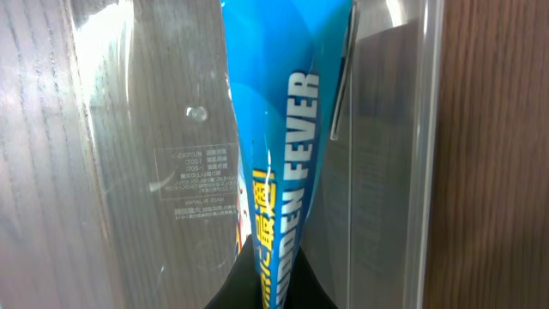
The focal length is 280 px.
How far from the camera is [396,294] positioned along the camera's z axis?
0.19 metres

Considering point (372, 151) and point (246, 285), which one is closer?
point (246, 285)

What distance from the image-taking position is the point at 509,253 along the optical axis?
197 millimetres

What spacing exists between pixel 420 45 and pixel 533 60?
7.6 centimetres

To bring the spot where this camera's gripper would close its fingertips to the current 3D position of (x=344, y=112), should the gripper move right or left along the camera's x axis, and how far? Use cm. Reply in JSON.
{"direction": "right", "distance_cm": 4.2}

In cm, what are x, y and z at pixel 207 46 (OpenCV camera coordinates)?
(-3.4, -5.6, 14.5)

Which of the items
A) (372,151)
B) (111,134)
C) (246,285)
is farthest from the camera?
(372,151)

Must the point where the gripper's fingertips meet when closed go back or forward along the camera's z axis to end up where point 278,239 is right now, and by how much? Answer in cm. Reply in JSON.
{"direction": "back", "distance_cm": 3.8}

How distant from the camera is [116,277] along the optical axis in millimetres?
163

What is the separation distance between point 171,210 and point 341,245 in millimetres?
108

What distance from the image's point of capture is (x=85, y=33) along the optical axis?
13.6 centimetres

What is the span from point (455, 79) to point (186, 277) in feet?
0.66

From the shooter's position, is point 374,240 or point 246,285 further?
point 374,240

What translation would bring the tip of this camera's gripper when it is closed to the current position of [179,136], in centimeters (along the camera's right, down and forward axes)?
(-5.0, -4.4, 5.7)

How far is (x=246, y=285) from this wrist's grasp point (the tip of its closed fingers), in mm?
35

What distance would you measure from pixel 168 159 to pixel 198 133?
2.2 cm

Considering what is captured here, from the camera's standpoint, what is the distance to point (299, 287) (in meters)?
0.06

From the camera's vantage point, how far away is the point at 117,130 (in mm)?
147

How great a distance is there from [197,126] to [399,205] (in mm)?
134

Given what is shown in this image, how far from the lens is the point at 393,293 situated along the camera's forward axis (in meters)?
0.19

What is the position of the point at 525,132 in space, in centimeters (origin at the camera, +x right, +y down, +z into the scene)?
(16.5, -1.4, 17.9)

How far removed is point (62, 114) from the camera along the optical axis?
142 mm

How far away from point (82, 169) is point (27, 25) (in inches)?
2.91

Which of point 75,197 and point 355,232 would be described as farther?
point 355,232

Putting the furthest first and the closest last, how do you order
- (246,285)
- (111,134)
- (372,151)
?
(372,151) → (111,134) → (246,285)

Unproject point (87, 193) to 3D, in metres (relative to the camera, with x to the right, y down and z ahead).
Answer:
(-0.101, 0.022, 0.152)

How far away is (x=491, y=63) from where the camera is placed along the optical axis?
16.7 centimetres
